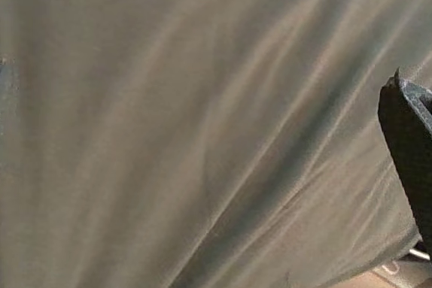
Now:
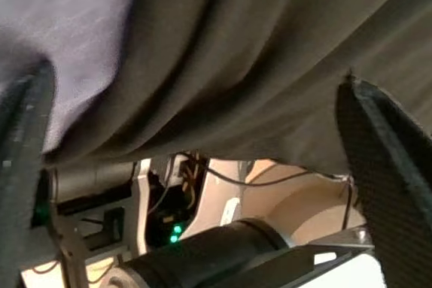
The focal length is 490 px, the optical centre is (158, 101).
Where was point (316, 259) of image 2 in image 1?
out of view
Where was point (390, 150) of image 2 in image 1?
on the gripper
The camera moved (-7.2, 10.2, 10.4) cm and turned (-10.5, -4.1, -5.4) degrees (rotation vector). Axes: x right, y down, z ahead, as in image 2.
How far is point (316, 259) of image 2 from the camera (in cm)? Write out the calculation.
Same point in image 1: out of view, so can't triangulate
Estimated depth ~ 40.1 cm
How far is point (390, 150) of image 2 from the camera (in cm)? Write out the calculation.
Same point in image 1: it moves with the camera, so can't triangulate
Estimated depth ~ 9.2 cm
